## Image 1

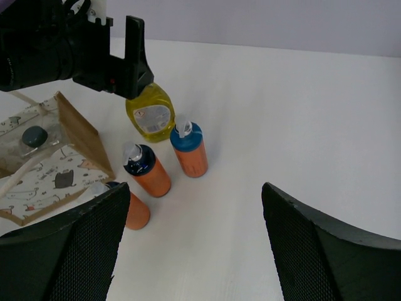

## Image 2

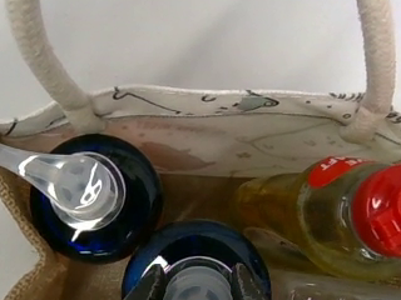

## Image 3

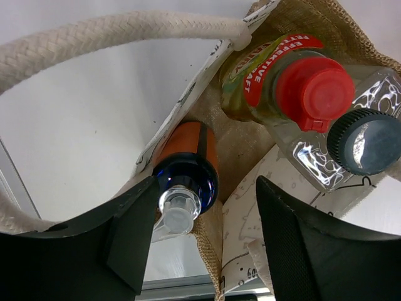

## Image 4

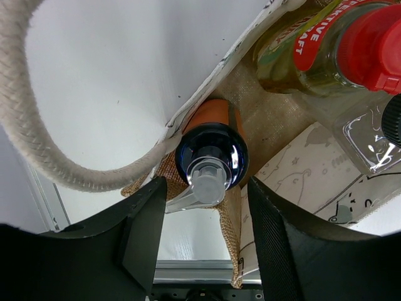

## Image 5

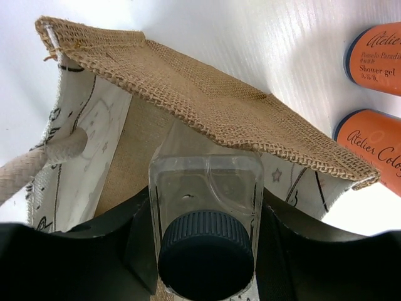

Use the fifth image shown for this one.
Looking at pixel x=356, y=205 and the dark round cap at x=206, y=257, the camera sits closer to the dark round cap at x=206, y=257.
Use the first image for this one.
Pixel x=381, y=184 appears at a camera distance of 18.7 in.
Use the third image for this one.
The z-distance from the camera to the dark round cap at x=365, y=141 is 4.9 in.
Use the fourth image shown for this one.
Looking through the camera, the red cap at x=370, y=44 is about 3.5 in away.
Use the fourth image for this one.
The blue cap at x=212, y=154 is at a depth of 6.0 in.
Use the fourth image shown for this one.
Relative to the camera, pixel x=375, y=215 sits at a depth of 12.9 in.
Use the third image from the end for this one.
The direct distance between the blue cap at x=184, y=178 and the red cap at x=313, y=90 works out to 4.3 in.
